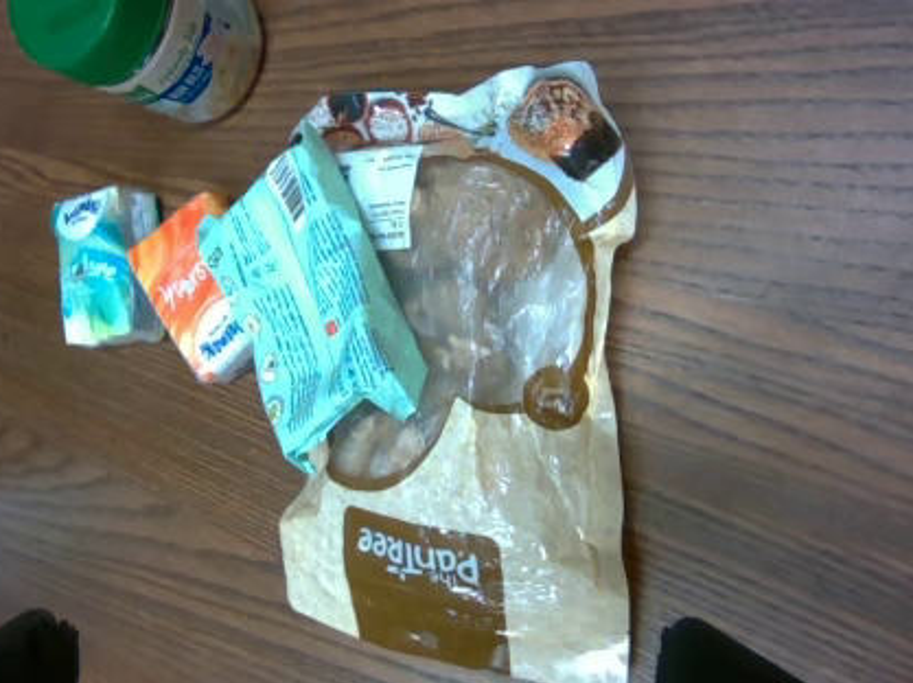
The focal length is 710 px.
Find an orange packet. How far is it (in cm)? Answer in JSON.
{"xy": [165, 261], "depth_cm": 32.2}
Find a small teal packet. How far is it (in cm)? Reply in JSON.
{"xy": [287, 248], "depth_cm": 27.8}
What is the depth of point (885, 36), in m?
0.217
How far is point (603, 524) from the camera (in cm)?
25.0
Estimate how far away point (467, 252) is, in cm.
25.0
